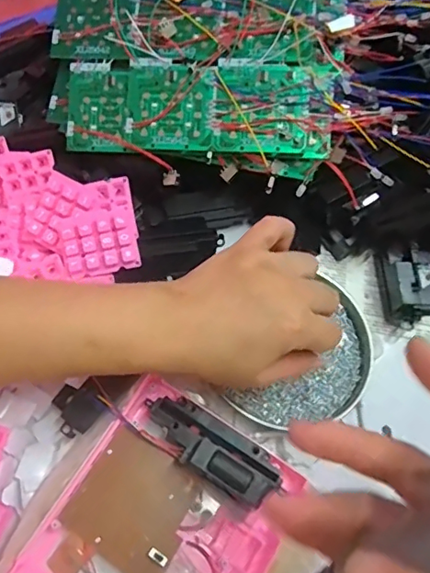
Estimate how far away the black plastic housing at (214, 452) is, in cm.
34.7
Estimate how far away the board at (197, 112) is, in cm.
43.4
